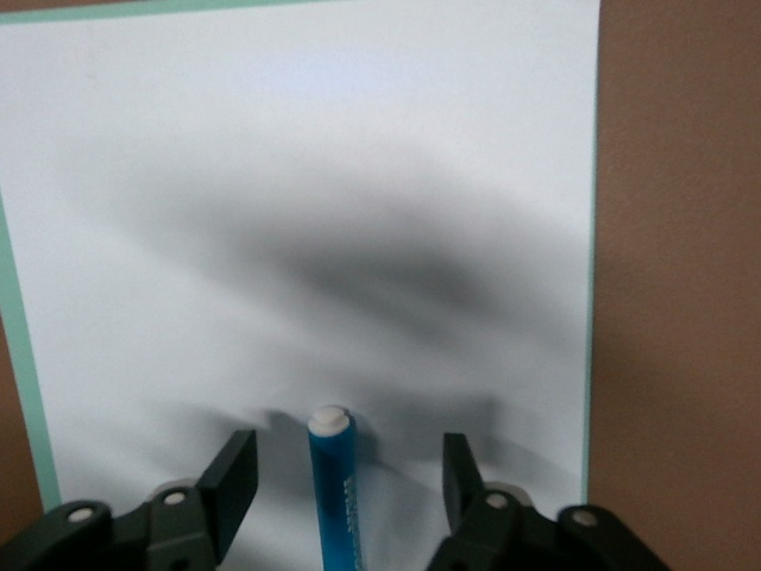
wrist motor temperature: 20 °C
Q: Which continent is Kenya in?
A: Kenya is in Africa.
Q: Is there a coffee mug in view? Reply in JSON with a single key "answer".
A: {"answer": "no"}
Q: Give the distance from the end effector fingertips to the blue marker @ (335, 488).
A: The straight-line distance between the gripper tips and the blue marker @ (335, 488) is 15 millimeters.
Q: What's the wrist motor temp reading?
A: 20 °C
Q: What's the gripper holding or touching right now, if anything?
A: nothing, jaws are open
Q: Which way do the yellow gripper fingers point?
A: The gripper fingers are black, not yellow, and they point up into the frame from the bottom edge.
